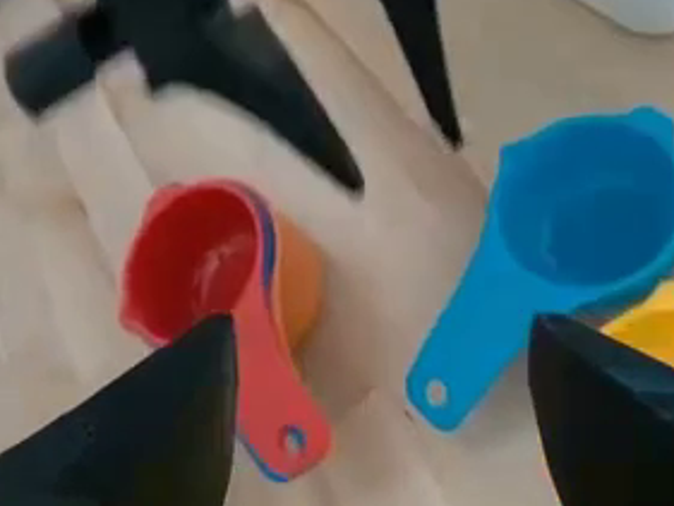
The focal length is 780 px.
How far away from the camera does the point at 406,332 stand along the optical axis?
0.35 metres

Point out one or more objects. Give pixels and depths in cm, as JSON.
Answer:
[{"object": "teal cup", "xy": [591, 217], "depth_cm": 32.1}]

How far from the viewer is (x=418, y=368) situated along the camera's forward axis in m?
0.31

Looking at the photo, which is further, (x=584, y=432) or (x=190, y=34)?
(x=190, y=34)

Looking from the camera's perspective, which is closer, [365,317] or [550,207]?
[550,207]

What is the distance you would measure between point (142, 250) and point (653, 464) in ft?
1.03

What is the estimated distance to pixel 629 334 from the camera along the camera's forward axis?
0.28m

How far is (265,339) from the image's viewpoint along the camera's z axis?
315mm

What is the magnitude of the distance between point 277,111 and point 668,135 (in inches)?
5.75

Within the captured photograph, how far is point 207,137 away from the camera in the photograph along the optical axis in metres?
0.46

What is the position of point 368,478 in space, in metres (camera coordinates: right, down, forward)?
(0.013, 0.096, 0.338)

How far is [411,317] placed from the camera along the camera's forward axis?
0.36 m

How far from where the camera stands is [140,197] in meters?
0.46

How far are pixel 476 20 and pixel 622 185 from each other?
0.445ft

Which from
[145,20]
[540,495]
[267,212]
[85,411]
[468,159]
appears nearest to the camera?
[85,411]

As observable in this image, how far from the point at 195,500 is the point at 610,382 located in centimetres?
4.6

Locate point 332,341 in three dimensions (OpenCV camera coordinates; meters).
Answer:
(-0.003, 0.042, 0.372)

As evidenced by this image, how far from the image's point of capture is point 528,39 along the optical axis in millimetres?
376
